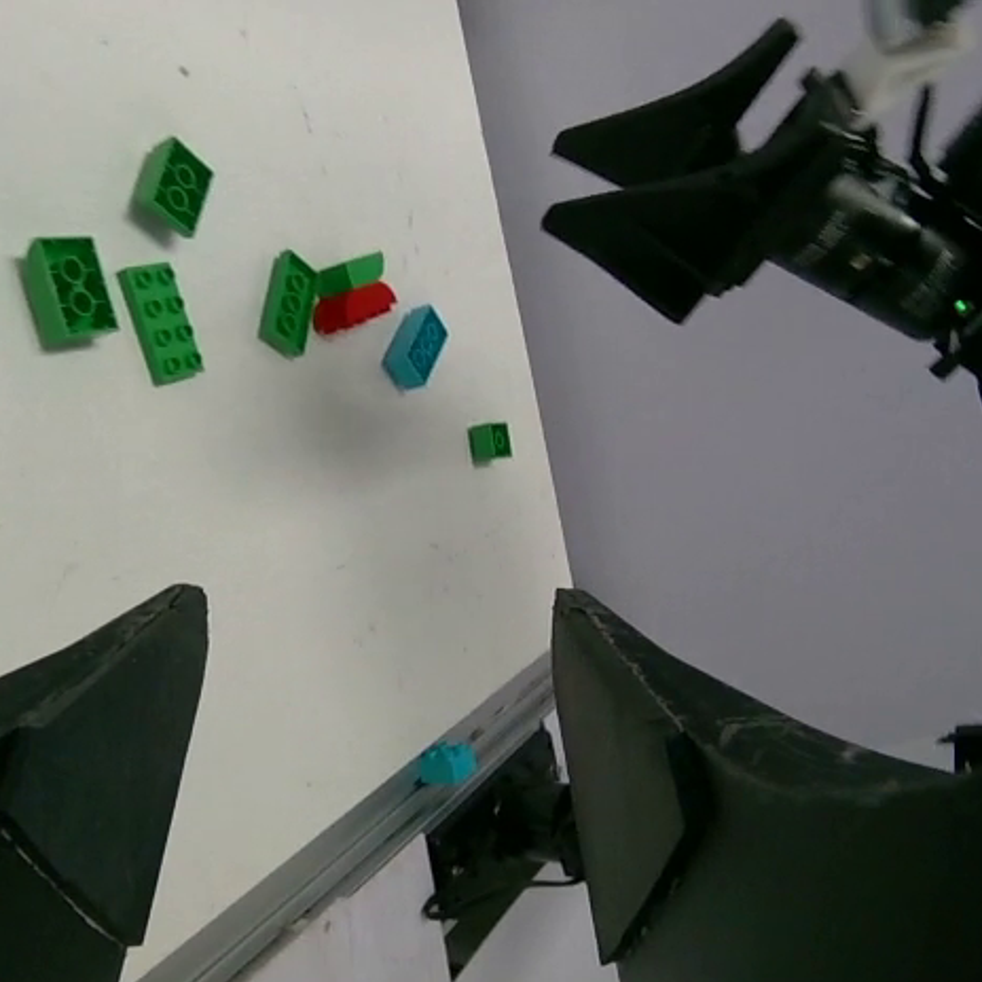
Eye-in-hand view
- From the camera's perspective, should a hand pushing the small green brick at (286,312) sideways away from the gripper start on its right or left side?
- right
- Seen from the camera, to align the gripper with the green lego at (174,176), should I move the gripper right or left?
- left
